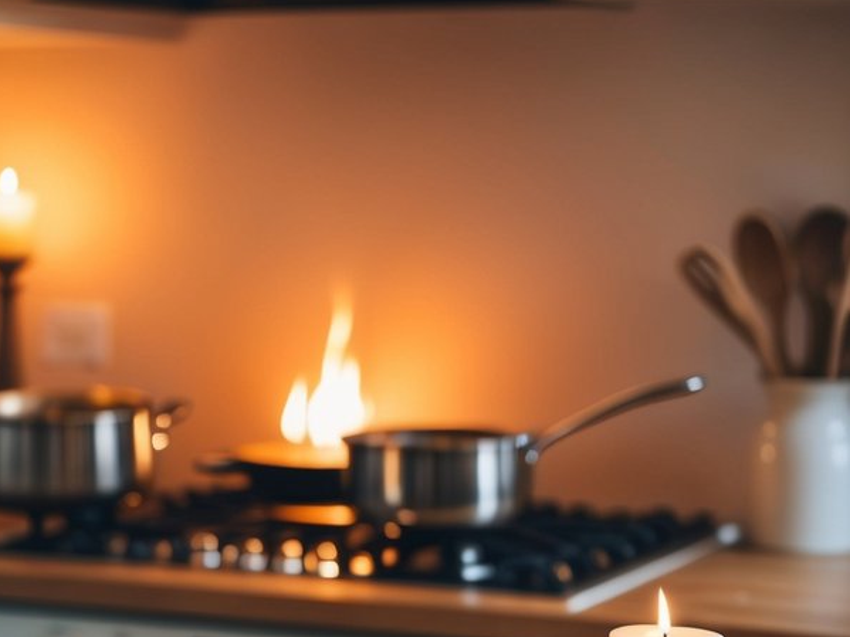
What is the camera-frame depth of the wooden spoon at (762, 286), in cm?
284.8
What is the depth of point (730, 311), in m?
2.764
